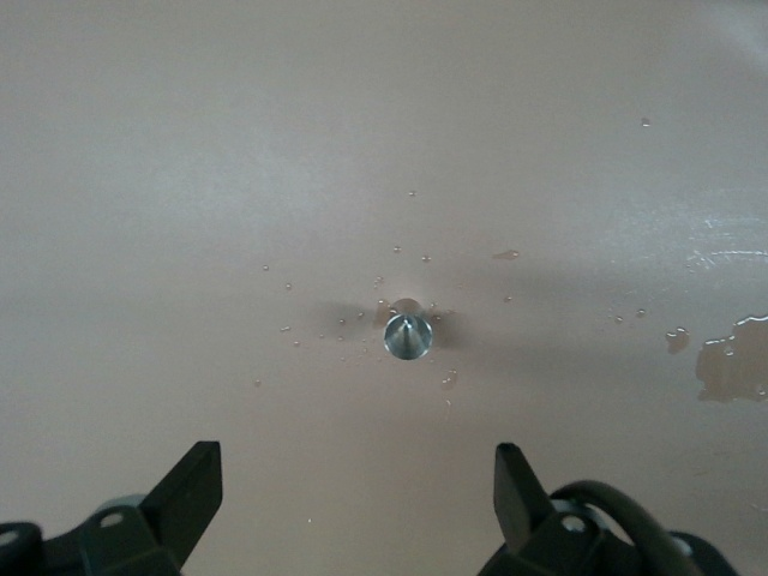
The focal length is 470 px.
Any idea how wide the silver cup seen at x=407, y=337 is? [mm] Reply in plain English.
A gripper closing on the silver cup seen at x=407, y=337 needs an opening of about 48 mm.
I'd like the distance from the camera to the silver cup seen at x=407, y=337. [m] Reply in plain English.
The silver cup seen at x=407, y=337 lies at roughly 0.463 m from the camera.
